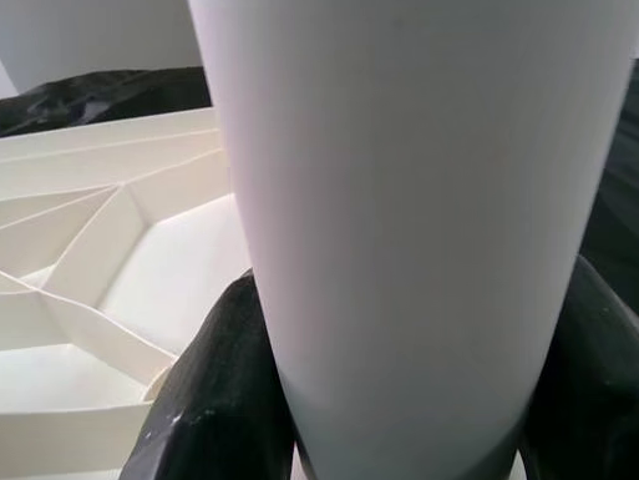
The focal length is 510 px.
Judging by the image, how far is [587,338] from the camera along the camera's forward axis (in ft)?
0.19

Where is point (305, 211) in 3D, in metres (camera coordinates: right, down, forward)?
(-0.001, -0.003, 0.053)

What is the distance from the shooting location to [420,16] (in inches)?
1.66

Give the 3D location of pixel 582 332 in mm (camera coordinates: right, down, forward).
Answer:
(31, 11, 59)

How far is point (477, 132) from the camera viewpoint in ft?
0.16

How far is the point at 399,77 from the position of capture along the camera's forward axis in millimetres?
45

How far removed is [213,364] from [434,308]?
0.03 m

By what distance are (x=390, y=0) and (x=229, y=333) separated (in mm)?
44

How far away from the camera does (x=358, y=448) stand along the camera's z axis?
0.203ft

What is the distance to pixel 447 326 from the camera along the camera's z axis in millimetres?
52

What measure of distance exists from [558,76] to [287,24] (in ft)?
0.09

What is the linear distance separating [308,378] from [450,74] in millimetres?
37

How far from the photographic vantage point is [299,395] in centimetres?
6.3

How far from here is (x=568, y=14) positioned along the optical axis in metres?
0.04

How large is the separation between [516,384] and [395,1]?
0.04 metres

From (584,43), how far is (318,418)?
0.166ft

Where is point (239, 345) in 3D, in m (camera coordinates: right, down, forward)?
(-0.010, 0.013, 0.064)

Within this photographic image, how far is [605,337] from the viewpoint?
0.189 ft
